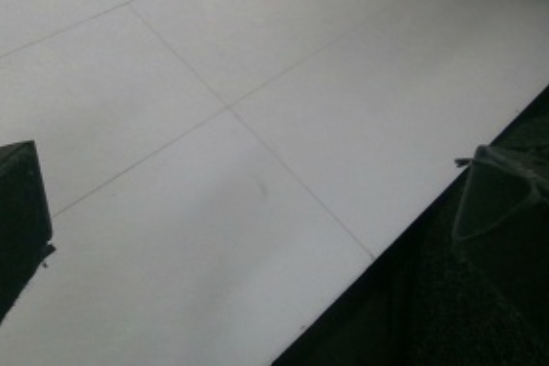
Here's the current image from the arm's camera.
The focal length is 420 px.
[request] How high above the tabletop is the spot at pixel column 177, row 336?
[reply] 0.0 in
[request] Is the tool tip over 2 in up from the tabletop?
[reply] yes
